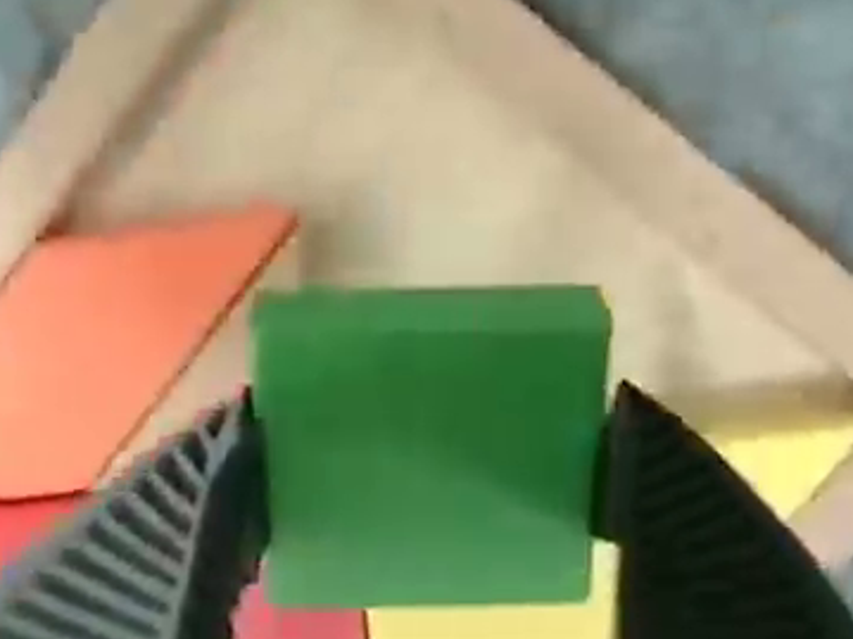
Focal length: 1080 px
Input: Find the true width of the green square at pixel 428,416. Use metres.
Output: 0.034 metres
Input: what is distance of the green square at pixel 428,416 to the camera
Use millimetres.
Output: 112 millimetres
